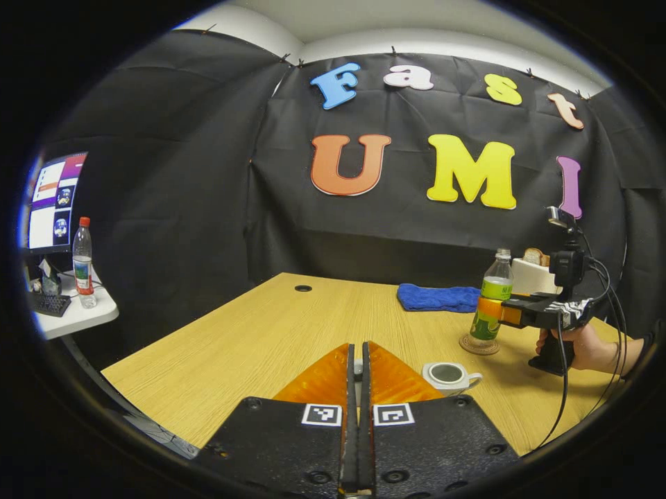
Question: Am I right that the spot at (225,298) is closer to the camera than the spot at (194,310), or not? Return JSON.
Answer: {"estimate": false}

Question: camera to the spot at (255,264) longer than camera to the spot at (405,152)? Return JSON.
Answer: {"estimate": true}

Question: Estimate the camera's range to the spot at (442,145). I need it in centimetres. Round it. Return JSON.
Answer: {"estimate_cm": 66}

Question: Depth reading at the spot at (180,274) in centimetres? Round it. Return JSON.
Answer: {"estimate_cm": 64}

